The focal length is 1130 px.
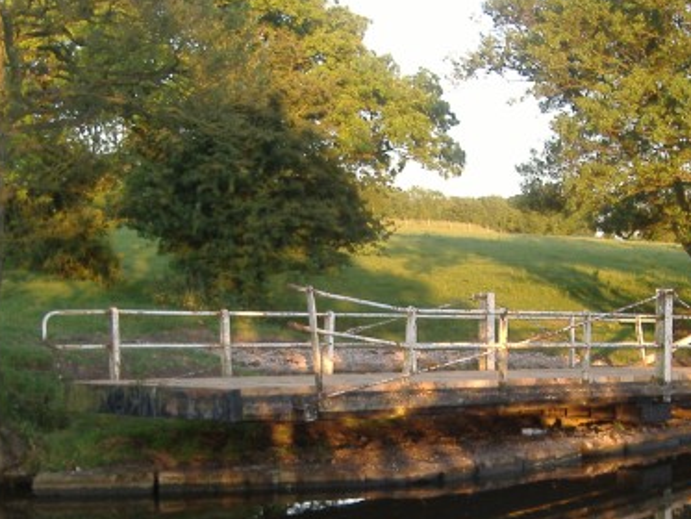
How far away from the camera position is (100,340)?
24.1 meters

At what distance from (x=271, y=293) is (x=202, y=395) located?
53.7ft

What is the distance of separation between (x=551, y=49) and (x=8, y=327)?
1380cm

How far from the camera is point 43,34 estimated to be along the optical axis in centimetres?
1723

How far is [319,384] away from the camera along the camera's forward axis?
15481mm

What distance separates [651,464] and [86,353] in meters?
10.8

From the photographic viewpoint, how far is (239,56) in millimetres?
18546

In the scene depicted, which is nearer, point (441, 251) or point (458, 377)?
point (458, 377)

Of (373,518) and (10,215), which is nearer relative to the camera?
(373,518)

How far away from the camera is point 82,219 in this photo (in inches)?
1248

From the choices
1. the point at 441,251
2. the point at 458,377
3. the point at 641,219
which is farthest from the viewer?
the point at 441,251

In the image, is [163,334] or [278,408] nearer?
[278,408]

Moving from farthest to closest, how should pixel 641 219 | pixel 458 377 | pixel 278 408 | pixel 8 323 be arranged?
pixel 641 219 > pixel 8 323 > pixel 458 377 > pixel 278 408

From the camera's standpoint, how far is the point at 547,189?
29.8 m

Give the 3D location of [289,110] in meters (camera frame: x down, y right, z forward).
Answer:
(-3.86, -1.43, 29.90)

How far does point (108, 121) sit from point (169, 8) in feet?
6.48

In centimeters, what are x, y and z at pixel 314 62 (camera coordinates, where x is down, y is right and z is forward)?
(-619, -97, 3626)

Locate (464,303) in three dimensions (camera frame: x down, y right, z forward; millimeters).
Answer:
(1429, 3887, 36797)

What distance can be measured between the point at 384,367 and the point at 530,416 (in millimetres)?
3026

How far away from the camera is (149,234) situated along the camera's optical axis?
30451 mm

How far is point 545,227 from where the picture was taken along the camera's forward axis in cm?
7800

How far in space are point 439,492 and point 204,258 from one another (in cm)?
1353

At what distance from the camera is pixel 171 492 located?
56.1 ft
